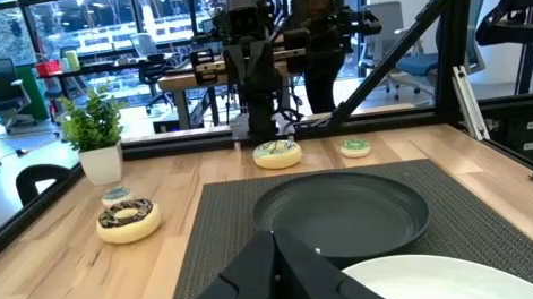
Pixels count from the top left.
To centre the white donut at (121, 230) by extending the frame, which side should I extend, left or right?
Options: left | right
Answer: left
Would packing the white donut away shrink the tally of items left of the gripper in the camera's view?
Options: no | yes
Answer: yes
